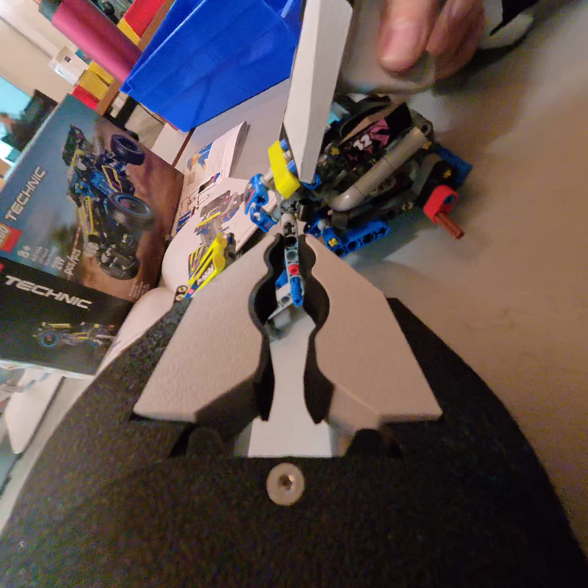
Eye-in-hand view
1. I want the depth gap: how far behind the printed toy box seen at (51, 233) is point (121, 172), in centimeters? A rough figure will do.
6
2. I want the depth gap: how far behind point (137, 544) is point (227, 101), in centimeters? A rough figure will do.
34
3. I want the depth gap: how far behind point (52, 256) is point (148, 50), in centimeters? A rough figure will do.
19
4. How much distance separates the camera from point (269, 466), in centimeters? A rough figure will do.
5
